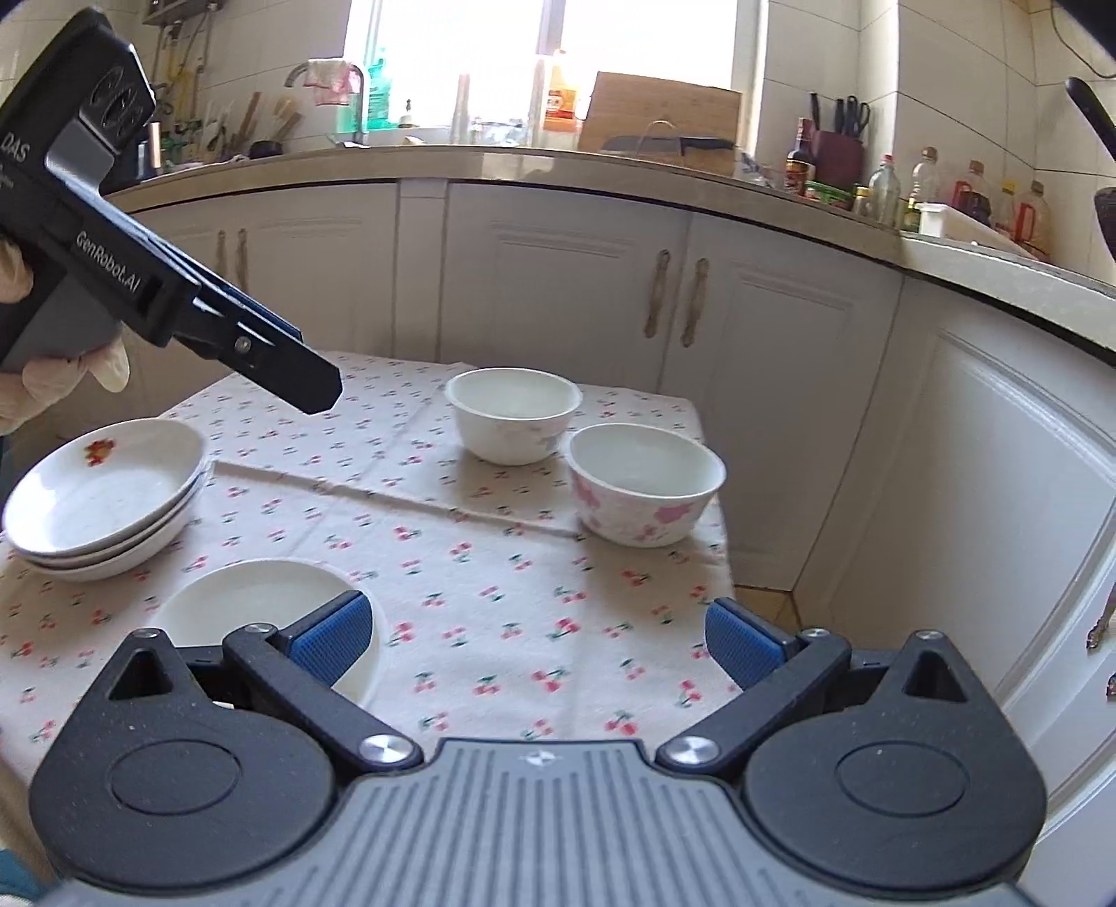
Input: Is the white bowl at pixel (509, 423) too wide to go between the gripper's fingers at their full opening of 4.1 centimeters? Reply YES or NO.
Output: YES
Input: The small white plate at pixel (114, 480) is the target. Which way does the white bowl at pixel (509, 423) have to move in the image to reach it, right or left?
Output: left
